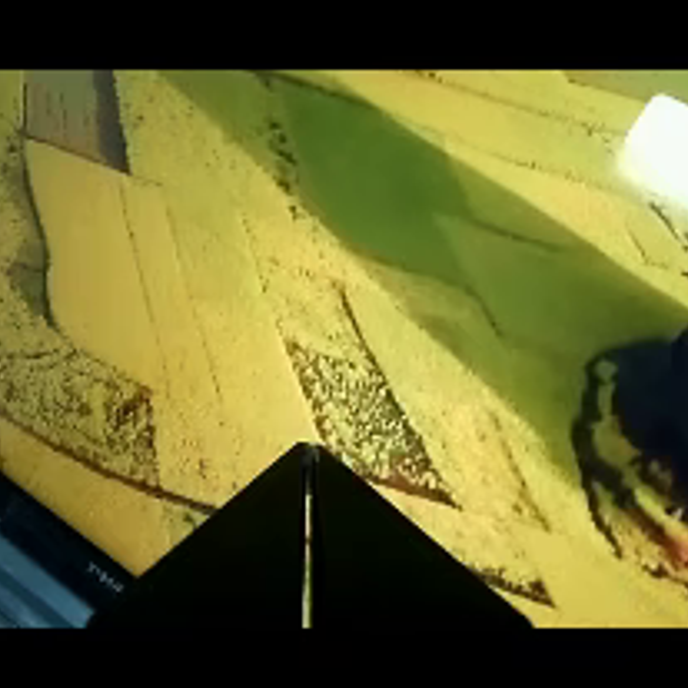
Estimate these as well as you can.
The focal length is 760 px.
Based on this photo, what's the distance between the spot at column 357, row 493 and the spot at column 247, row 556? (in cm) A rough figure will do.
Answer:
3 centimetres
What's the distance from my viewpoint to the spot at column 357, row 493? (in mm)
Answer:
134 millimetres
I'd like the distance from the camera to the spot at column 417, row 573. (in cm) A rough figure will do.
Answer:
11 centimetres
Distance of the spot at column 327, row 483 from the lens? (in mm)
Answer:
139 millimetres
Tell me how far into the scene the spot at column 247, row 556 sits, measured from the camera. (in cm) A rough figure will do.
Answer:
11 centimetres
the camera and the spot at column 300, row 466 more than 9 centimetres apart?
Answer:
yes
